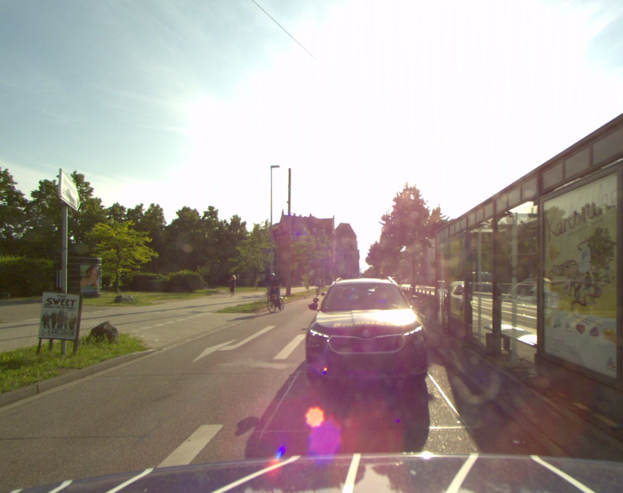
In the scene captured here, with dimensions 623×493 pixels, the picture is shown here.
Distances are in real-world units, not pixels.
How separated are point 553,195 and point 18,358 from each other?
945 centimetres

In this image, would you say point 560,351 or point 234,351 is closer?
point 560,351

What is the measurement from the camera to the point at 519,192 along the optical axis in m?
4.15

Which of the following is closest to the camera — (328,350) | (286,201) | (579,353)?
(579,353)

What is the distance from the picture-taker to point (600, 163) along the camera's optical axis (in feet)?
9.00

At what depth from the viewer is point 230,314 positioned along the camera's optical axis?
646 inches

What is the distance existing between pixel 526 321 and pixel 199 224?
51250 millimetres

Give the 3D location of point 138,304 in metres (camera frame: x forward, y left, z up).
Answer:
(20.18, 9.16, -3.29)

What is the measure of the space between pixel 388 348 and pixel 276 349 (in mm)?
4662

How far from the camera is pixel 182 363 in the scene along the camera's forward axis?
7.37 metres

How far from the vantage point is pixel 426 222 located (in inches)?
624

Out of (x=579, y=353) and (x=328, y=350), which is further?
(x=328, y=350)

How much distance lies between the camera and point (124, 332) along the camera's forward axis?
10985 millimetres

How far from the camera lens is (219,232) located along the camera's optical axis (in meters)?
58.8

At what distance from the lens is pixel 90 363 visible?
7.03 meters

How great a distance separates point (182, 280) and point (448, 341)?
3394 centimetres

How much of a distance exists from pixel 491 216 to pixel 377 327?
257 cm

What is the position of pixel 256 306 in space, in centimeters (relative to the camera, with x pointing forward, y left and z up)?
(1981, 285, -343)

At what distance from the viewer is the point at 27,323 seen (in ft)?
41.9

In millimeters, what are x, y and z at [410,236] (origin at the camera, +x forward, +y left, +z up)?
(17103, -5149, 477)

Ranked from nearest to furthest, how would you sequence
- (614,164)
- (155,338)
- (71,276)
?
(614,164), (155,338), (71,276)

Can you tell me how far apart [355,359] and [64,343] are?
5750 millimetres

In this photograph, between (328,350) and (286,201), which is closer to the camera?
(328,350)
